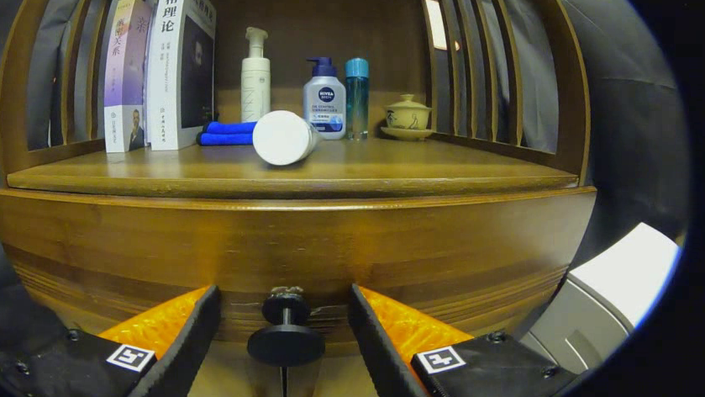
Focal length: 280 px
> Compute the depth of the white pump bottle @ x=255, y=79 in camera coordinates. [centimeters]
32.3 centimeters
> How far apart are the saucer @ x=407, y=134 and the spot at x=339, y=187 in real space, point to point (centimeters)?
30.3 centimeters
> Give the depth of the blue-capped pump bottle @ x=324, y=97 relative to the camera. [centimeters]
35.2 centimeters
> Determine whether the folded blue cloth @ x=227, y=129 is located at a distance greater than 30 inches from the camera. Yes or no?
No
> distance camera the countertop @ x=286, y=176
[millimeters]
149 millimeters
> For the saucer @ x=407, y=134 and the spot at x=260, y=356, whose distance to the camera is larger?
The saucer @ x=407, y=134
